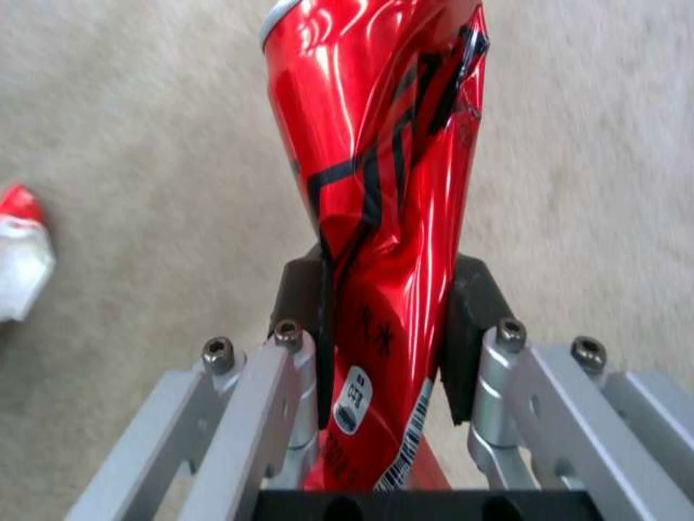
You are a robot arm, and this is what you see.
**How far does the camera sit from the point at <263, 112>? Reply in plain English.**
The point at <263, 112> appears at a camera distance of 0.531 meters.

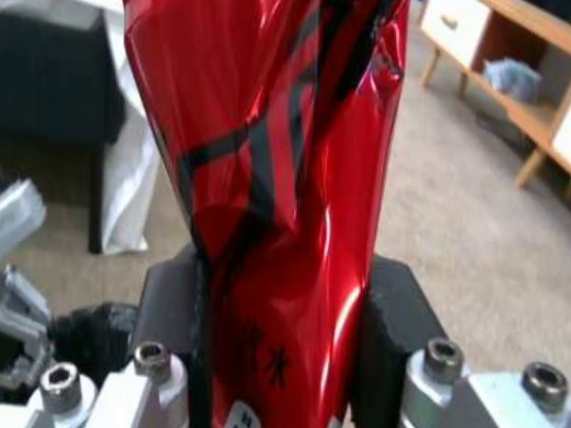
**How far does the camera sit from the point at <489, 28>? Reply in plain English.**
The point at <489, 28> appears at a camera distance of 1.947 meters.

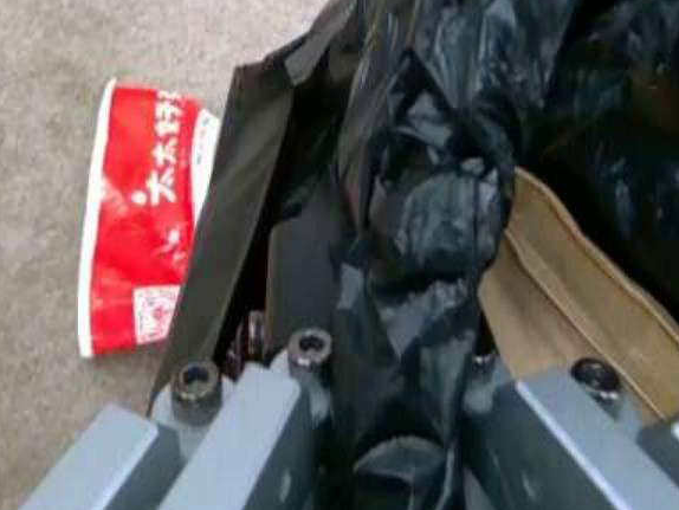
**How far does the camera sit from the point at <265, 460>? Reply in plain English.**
The point at <265, 460> appears at a camera distance of 0.074 meters.

